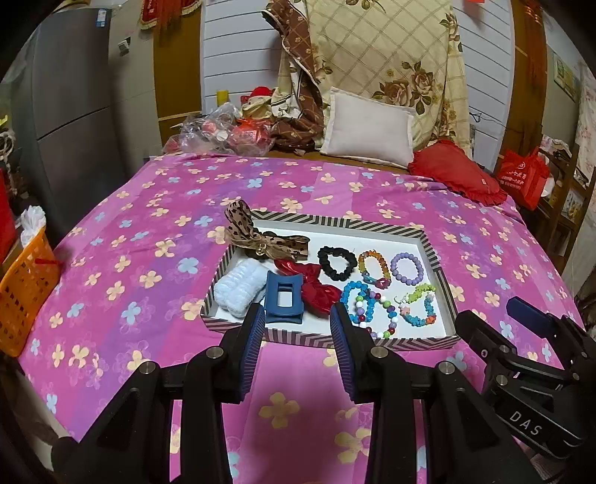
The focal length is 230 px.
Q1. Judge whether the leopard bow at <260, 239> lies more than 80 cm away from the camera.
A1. No.

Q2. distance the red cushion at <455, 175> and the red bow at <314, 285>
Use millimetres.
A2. About 730 mm.

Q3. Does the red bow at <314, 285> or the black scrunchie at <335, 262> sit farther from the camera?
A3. The black scrunchie.

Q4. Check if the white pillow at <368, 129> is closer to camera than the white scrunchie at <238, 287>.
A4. No.

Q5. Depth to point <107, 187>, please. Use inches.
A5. About 38.0 in.

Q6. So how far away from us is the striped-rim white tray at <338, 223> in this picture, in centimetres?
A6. About 40.0 cm.

